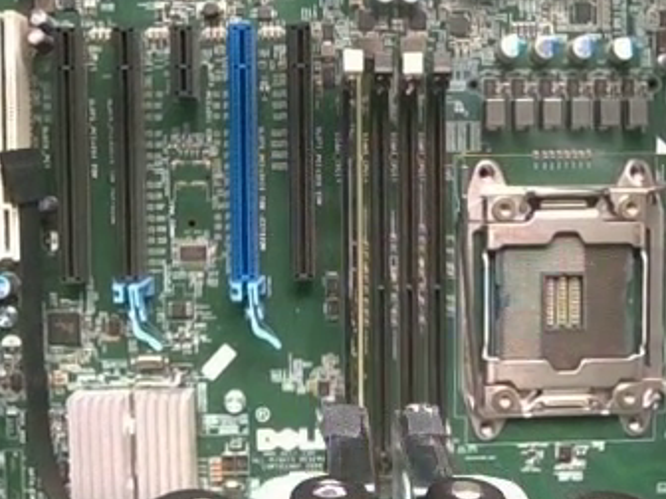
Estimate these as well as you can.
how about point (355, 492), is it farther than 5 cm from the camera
Yes.
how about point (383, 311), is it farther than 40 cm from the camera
No.
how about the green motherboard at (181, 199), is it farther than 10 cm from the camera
Yes.
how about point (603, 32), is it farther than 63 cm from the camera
No.
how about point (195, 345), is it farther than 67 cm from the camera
No.
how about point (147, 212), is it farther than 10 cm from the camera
Yes.
